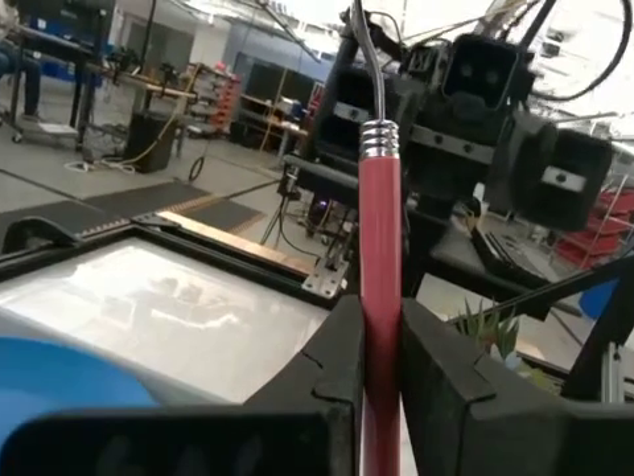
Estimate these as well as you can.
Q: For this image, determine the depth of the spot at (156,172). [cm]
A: Roughly 466.7 centimeters from the viewpoint.
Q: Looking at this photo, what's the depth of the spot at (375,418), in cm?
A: I'd estimate 9.3 centimeters.
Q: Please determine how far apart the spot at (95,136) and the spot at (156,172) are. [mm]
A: About 743 millimeters apart.
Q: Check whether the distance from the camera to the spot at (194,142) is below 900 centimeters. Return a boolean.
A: true
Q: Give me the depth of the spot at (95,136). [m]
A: Around 4.672 meters.
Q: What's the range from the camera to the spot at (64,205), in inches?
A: Depth: 122.4 inches.
